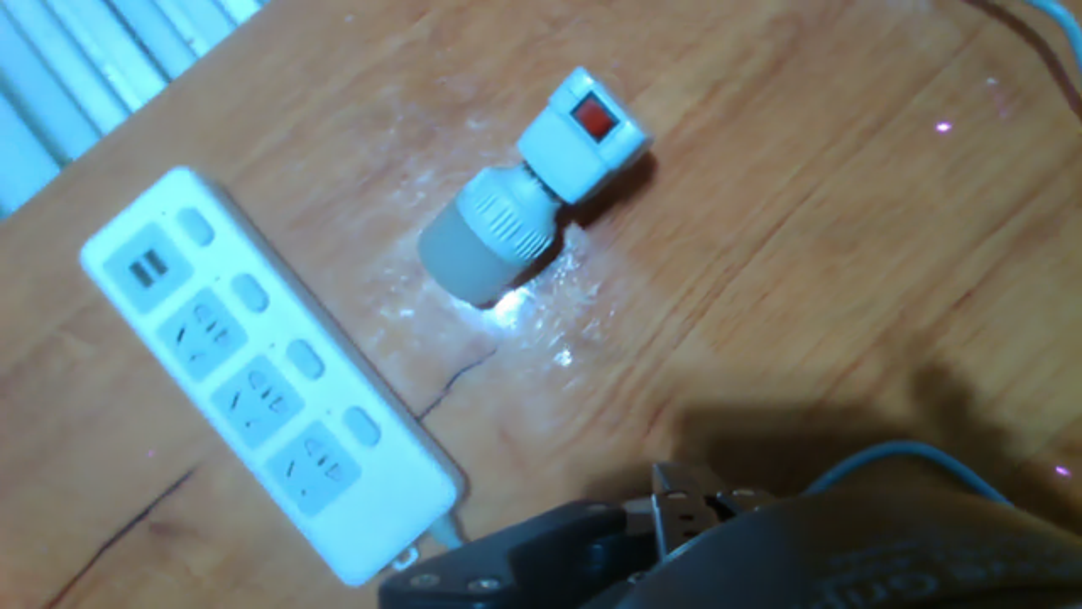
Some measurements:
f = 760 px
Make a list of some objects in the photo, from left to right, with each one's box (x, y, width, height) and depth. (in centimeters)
white power strip: [81, 167, 382, 418]; 37.1 cm
white light bulb: [419, 166, 142, 140]; 34.5 cm

